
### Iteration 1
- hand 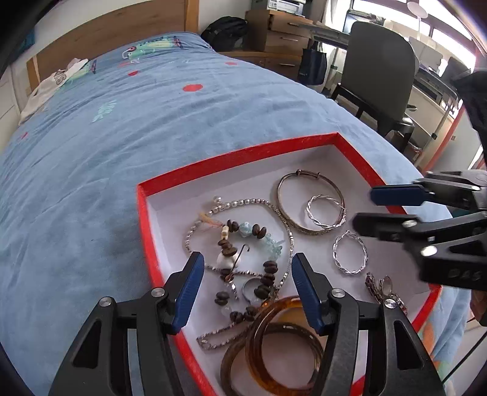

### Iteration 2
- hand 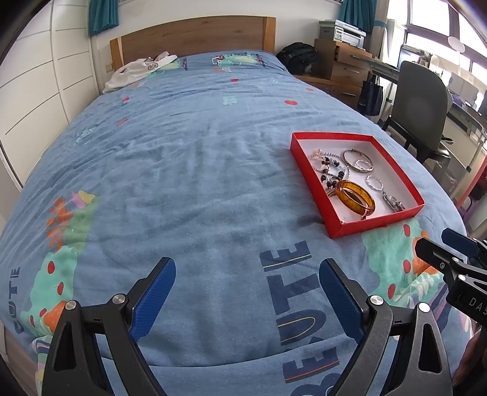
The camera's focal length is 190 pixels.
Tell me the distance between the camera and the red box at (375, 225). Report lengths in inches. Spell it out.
Nine inches
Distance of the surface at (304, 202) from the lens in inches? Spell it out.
Ten inches
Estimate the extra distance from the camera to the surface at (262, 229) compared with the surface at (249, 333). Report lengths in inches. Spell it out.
Three inches
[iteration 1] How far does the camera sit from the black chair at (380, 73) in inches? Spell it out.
Twenty-one inches
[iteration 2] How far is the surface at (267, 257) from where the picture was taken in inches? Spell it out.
Eight inches
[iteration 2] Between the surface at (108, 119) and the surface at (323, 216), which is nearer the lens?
The surface at (323, 216)
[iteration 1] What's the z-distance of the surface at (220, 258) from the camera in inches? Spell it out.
Five inches
